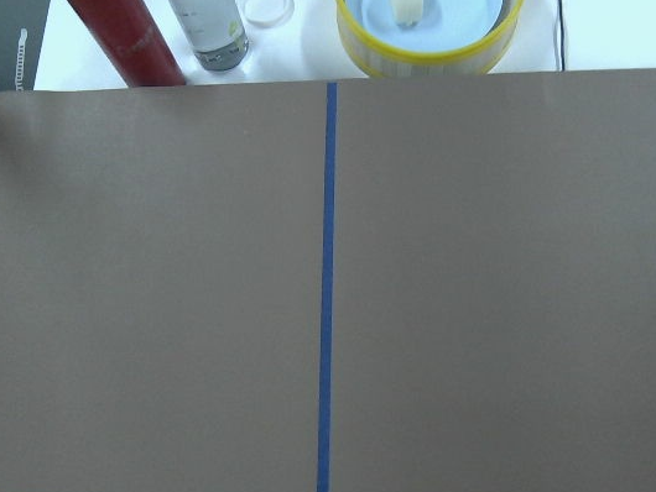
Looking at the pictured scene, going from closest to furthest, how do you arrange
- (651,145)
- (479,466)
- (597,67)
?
1. (479,466)
2. (651,145)
3. (597,67)

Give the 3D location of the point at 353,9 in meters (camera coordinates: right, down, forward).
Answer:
(0.027, -0.246, 0.605)

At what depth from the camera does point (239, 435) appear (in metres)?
0.480

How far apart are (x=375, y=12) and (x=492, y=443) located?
1.430 ft

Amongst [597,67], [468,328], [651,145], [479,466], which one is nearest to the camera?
[479,466]

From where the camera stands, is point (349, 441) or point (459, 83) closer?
point (349, 441)

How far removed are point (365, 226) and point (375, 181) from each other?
47mm

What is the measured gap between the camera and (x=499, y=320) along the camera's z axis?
0.490 metres

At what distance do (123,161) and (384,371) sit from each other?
327 mm

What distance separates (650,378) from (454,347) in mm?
160

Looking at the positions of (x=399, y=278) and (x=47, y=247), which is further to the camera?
(x=47, y=247)

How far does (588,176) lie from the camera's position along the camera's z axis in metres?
0.527

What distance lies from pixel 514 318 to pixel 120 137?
0.416 metres

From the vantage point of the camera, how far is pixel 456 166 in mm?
541

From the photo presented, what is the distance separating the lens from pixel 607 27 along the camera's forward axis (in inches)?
25.52

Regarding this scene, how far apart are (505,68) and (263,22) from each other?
0.277m

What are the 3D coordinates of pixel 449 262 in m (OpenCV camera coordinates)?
(0.109, 0.015, 0.511)

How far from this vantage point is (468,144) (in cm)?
54.8

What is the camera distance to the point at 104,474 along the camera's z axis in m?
0.480

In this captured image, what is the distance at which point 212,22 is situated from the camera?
588 mm

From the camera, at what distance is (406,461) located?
461mm

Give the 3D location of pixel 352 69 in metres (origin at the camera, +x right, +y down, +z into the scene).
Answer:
(0.027, -0.194, 0.638)
